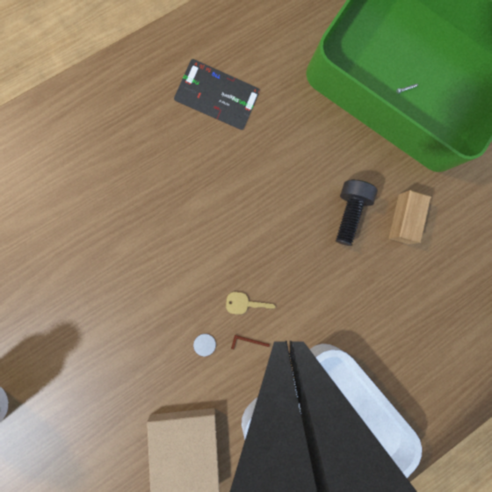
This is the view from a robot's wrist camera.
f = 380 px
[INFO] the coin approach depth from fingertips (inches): 9.8
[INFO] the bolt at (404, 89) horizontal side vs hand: right
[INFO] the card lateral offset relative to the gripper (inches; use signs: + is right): -2.1
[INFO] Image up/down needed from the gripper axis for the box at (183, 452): down
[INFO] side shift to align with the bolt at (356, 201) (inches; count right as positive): +4.0
